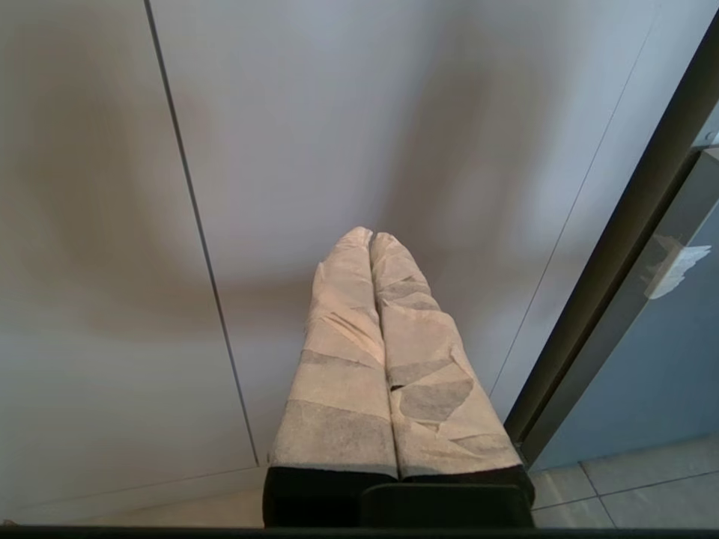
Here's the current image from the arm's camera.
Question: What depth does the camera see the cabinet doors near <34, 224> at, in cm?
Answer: 42.4

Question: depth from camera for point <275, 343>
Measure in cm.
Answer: 64.3

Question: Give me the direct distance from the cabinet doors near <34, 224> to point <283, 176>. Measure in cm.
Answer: 23.1

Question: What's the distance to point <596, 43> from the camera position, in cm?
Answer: 45.8

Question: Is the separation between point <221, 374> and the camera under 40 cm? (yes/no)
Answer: No.

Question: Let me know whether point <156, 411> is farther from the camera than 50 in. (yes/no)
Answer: No.

